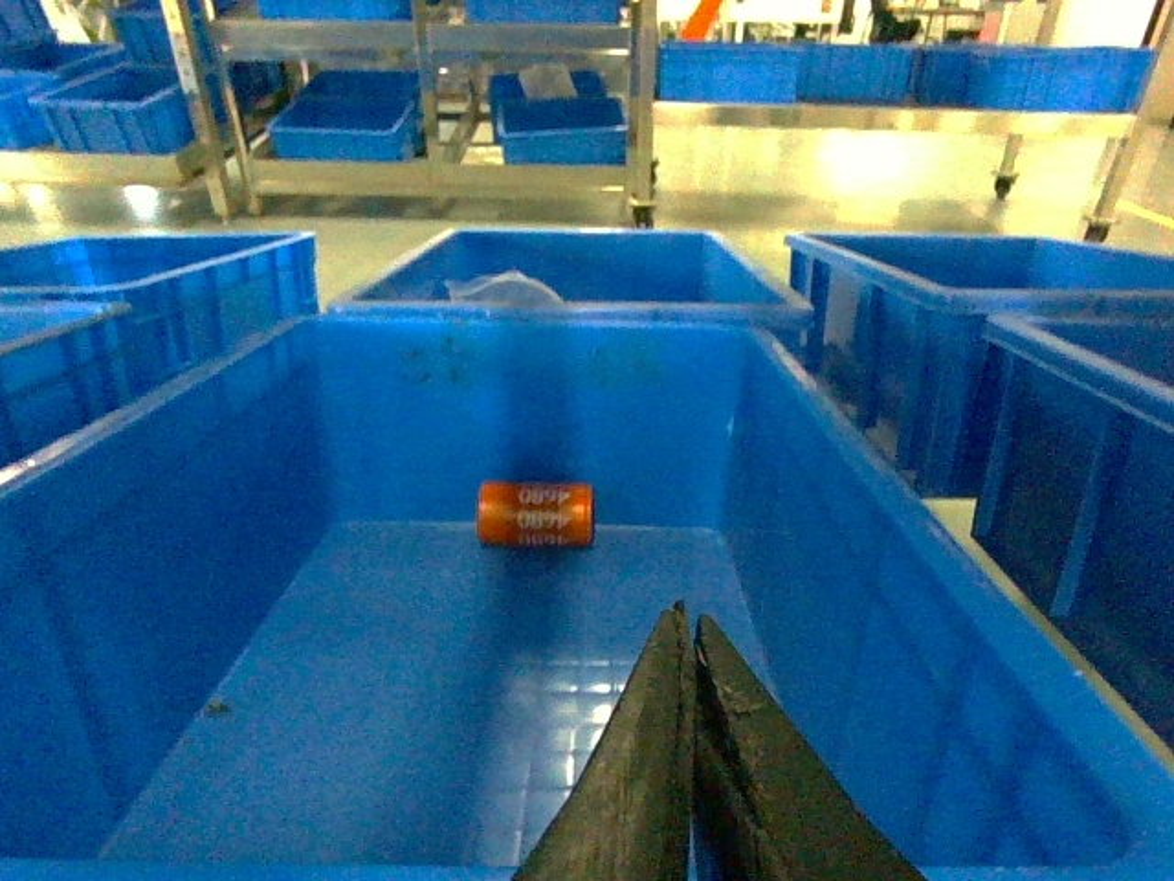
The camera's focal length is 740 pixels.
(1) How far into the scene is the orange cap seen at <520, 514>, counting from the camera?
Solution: 50.7 cm
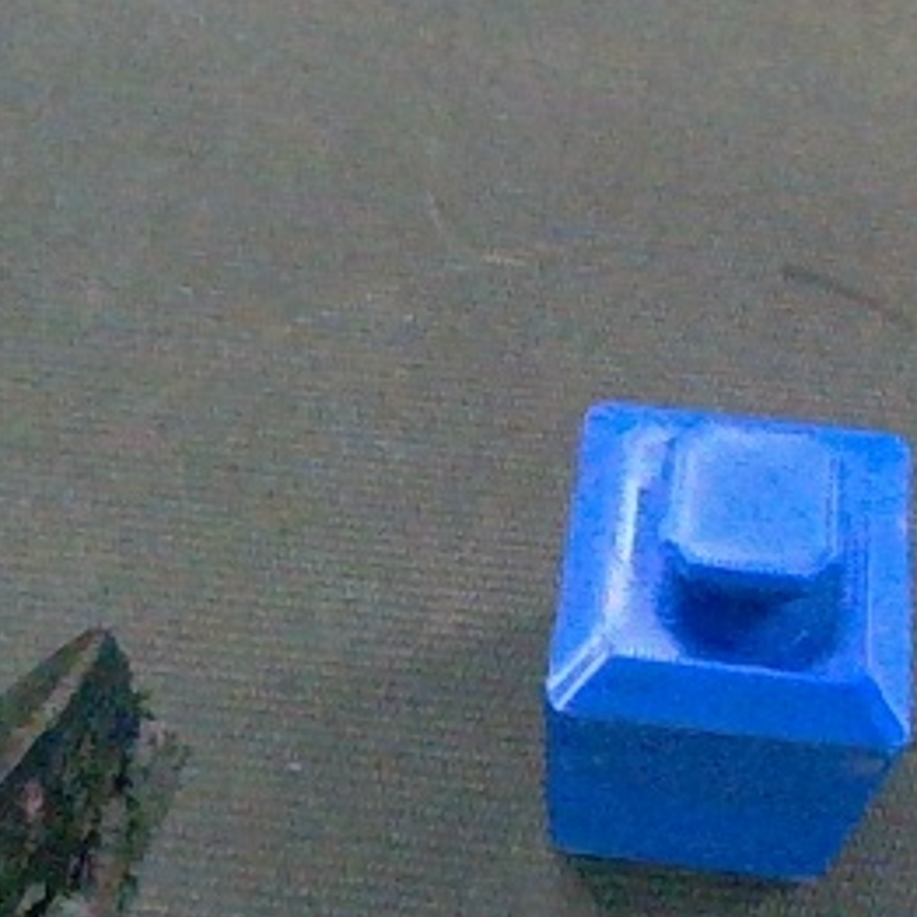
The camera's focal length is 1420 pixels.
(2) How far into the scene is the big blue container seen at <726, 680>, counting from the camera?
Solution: 17.2 cm
